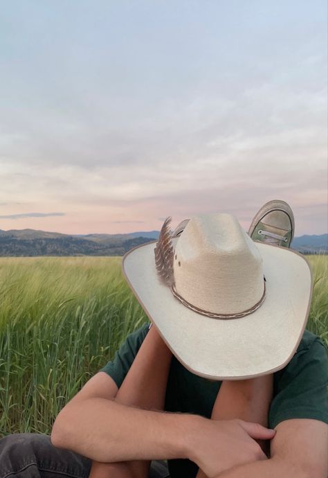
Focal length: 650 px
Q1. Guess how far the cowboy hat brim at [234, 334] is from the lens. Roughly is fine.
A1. The camera is 43 inches from the cowboy hat brim at [234, 334].

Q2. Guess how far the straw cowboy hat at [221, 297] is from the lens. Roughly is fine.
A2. The camera is 44 inches from the straw cowboy hat at [221, 297].

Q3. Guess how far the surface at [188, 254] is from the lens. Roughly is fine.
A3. The camera is 45 inches from the surface at [188, 254].

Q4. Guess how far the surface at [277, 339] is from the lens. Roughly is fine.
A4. The camera is 44 inches from the surface at [277, 339].

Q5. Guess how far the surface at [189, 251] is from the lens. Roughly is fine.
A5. The camera is 45 inches from the surface at [189, 251].

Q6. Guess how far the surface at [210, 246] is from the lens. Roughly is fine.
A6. The camera is 44 inches from the surface at [210, 246].

